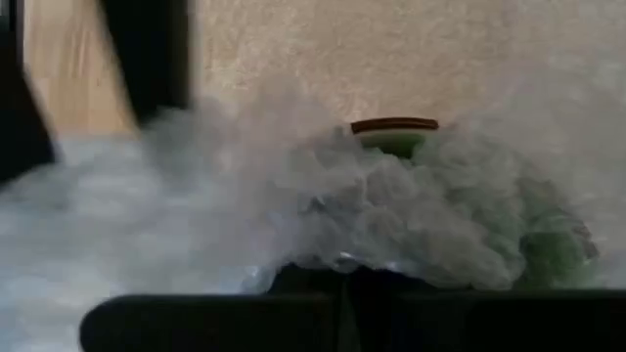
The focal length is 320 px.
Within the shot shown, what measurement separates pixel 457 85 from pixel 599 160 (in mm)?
74

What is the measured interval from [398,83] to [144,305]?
0.160m

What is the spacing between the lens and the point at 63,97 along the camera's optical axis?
0.671 feet

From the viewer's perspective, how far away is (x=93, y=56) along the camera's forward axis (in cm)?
20.1

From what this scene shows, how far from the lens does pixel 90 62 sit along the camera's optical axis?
0.201 m

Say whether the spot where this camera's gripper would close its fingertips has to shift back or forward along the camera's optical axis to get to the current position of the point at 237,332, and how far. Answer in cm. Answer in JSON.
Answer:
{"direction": "back", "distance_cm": 7.5}

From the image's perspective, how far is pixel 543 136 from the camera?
153mm

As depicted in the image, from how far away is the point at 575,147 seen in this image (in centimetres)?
15.0

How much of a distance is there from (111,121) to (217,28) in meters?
0.089

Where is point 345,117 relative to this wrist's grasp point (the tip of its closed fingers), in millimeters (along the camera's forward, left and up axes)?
(62, -8, 50)

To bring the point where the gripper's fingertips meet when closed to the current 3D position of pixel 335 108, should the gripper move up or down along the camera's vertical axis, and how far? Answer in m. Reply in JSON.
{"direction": "up", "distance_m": 0.056}

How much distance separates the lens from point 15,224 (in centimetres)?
19.9

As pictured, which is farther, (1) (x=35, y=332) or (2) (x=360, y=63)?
(1) (x=35, y=332)

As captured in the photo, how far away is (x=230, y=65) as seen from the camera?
0.601 feet

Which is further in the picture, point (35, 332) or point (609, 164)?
point (35, 332)

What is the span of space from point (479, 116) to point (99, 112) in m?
0.223

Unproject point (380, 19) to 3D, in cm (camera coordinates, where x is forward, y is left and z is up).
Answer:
(16.8, -3.7, 8.4)

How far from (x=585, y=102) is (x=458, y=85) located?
59 millimetres

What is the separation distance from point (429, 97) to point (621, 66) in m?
0.087

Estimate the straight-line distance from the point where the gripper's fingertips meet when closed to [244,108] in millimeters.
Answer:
104

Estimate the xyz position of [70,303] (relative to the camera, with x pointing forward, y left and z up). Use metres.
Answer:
(0.201, 0.154, -0.081)

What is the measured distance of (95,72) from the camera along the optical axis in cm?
20.1

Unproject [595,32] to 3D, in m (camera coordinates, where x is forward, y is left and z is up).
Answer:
(0.150, -0.135, 0.069)

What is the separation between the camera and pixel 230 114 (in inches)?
7.14
